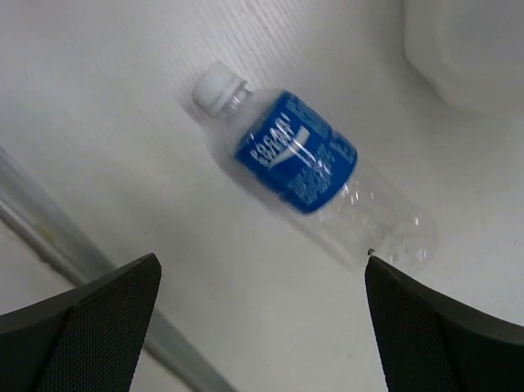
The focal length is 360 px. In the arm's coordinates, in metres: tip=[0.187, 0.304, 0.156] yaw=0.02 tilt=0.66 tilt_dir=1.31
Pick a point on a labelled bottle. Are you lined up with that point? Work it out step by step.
Labelled bottle: pixel (341, 202)
Where the gripper would land, going straight down: (229, 199)
Error right in the image ≈ 0.095 m
Error up in the image ≈ -0.005 m
Image right, in the arm's axes = (cos(yaw), sin(yaw)) = (cos(0.02), sin(0.02)) = (1.000, 0.020)
Image up, in the arm's axes = (-sin(yaw), cos(yaw)) = (-0.020, 1.000)
Move = error right × image right + error up × image up = 0.095 × (1.000, 0.020) + (-0.005) × (-0.020, 1.000) = (0.095, -0.003) m
New position = tip + move = (0.187, 0.304) + (0.095, -0.003) = (0.282, 0.301) m
Length of the move = √(0.095² + (-0.003)²) = 0.095 m
Lined up (within 0.02 m)? 0.095 ≥ 0.02, so no
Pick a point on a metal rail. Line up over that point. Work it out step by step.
Metal rail: pixel (15, 198)
Where the gripper would land, going straight down: (229, 199)
Error right in the image ≈ -0.156 m
Error up in the image ≈ 0.005 m
Image right, in the arm's axes = (cos(yaw), sin(yaw)) = (cos(0.02), sin(0.02)) = (1.000, 0.020)
Image up, in the arm's axes = (-sin(yaw), cos(yaw)) = (-0.020, 1.000)
Move = error right × image right + error up × image up = -0.156 × (1.000, 0.020) + 0.005 × (-0.020, 1.000) = (-0.156, 0.002) m
New position = tip + move = (0.187, 0.304) + (-0.156, 0.002) = (0.031, 0.306) m
Length of the move = √((-0.156)² + 0.002²) = 0.156 m
Lined up before moving (within 0.02 m)? 0.156 ≥ 0.02, so no
